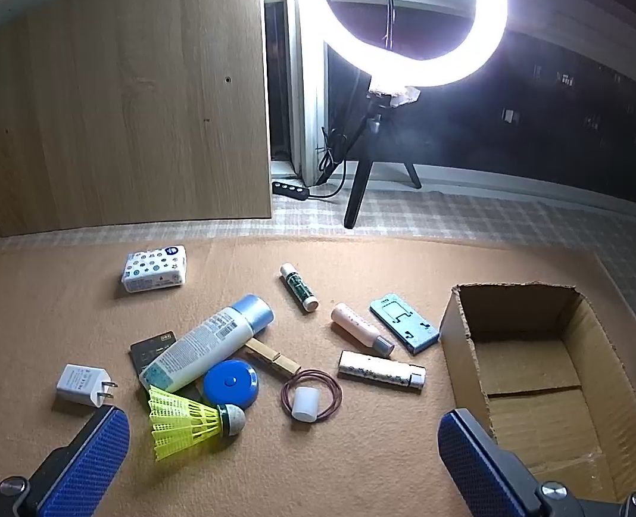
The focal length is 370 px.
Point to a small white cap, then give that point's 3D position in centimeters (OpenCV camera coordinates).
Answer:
(305,404), at (-0.9, 12.0, 28.7)

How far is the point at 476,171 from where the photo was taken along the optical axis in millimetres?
642

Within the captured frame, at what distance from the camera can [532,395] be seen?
29.8 centimetres

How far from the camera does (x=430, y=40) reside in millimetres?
375

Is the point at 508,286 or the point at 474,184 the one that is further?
the point at 474,184

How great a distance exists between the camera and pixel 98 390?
28.3 centimetres

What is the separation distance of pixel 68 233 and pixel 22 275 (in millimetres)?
115

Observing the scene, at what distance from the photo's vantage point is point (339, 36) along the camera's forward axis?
424 millimetres

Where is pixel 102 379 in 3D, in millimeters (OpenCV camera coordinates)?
(-204, 111, 292)

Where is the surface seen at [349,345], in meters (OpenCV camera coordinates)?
(0.031, 0.085, 0.353)

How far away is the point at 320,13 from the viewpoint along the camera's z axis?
0.412 m

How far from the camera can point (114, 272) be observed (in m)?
0.437

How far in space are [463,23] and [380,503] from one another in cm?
55.0

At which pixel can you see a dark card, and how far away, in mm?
[149, 352], 335 mm

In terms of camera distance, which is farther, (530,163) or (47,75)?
(530,163)

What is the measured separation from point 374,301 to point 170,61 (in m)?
0.410

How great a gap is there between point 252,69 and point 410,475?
1.586 ft

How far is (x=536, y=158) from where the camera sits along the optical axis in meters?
0.622

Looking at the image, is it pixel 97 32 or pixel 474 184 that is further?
pixel 474 184
